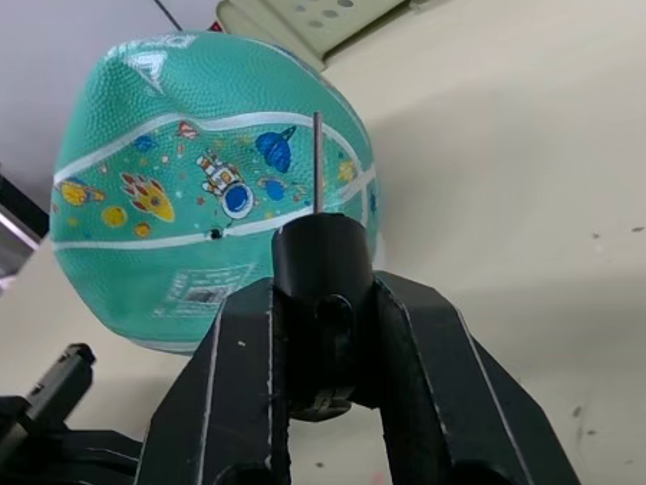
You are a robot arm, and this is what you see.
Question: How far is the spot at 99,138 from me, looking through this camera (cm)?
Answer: Around 27.7 cm.

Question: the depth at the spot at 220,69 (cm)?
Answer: The camera is 24.6 cm from the spot at 220,69.

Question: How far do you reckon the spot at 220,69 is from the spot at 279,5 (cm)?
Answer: Approximately 33.2 cm.

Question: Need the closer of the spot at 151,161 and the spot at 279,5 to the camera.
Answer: Pretty sure it's the spot at 151,161.

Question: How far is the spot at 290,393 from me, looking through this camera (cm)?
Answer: 8.6 cm, roughly.

